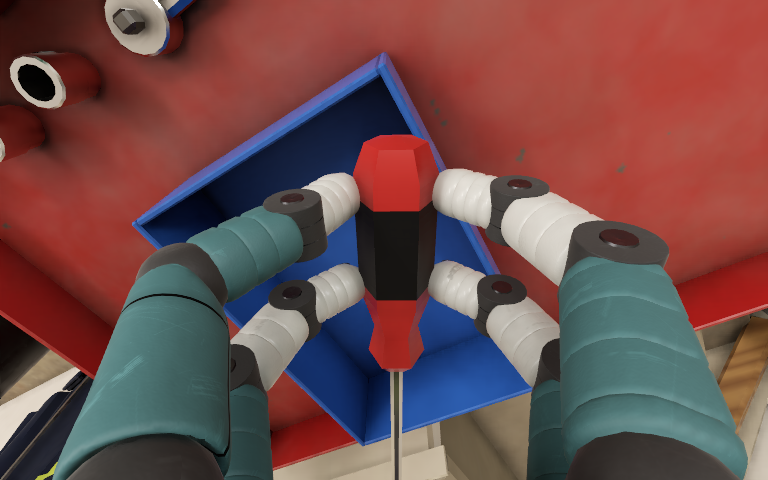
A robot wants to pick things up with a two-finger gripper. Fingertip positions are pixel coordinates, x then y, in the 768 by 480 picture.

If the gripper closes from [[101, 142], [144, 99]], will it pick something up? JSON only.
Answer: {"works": false, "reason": "misses"}

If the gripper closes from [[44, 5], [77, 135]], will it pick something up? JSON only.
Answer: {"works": true}

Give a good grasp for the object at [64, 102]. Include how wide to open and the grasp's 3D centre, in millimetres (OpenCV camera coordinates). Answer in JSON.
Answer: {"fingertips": [[46, 29], [95, 120]], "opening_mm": 51, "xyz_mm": [-186, -97, 221]}

